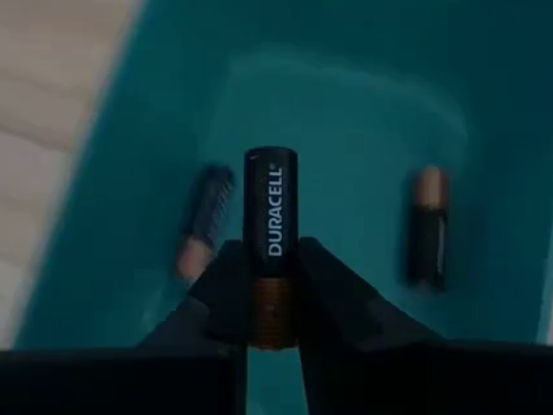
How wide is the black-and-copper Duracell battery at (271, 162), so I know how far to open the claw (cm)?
Around 1.1 centimetres.
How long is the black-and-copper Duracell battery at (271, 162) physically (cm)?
Around 4.5 centimetres.
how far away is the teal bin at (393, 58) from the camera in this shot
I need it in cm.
Around 18.5 centimetres.
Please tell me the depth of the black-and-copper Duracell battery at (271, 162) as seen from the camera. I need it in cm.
Around 10.1 centimetres.
